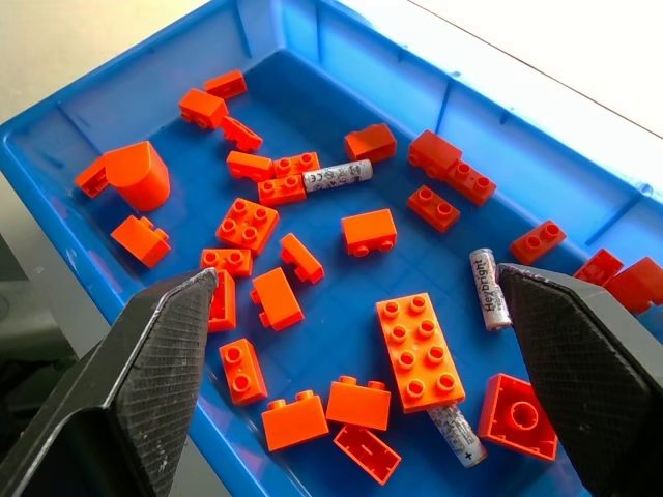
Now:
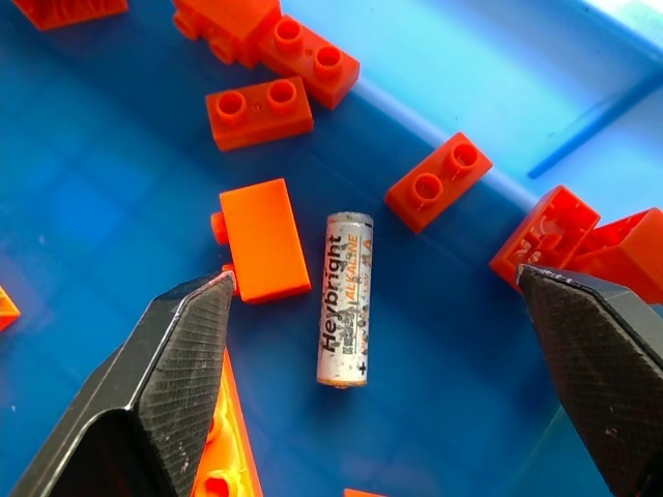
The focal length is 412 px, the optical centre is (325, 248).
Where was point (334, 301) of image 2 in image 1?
[487, 288]
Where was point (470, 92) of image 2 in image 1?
[554, 202]
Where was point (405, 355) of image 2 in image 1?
hidden
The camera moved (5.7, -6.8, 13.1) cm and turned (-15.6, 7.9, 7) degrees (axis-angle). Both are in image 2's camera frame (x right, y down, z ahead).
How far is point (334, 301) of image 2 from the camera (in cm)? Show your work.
Match in image 1: (487, 288)
Lens distortion: small
Corrected for the turn = (487, 288) rotated by (15.6, -7.9, -7) degrees = (423, 159)
Disparity in y = 159 - 301 = -142 px
Pixels from centre = 159 - 248 = -89 px
Depth = (focal length × move down - pixels from centre × move ahead) / disparity = (412 × (-6.8) - (-89) × 13.1) / (-142) = (-2801.6 - (-1165.9)) / (-142) = -1635.7 / (-142) = 11.5 cm
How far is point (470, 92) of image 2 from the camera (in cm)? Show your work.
Match in image 1: (554, 202)
Lens distortion: small
Corrected for the turn = (554, 202) rotated by (15.6, -7.9, -7) degrees = (485, 64)
Disparity in y = 64 - 92 = -28 px
Pixels from centre = 64 - 248 = -184 px
Depth = (focal length × move down - pixels from centre × move ahead) / disparity = (412 × (-6.8) - (-184) × 13.1) / (-28) = (-2801.6 - (-2410.4)) / (-28) = -391.2 / (-28) = 14.0 cm
